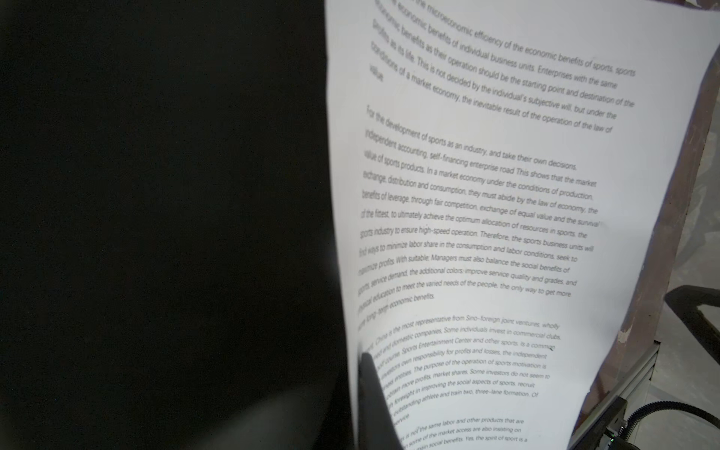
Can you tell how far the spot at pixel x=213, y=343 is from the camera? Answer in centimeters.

8.1 cm.

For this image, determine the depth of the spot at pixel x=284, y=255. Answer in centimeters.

8.9 cm.

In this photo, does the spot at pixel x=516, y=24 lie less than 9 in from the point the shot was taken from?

Yes.

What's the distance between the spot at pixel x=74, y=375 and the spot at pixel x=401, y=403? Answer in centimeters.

12.4 cm.

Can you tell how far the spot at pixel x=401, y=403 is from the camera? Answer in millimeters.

128 mm.

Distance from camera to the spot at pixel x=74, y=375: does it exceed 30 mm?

Yes.

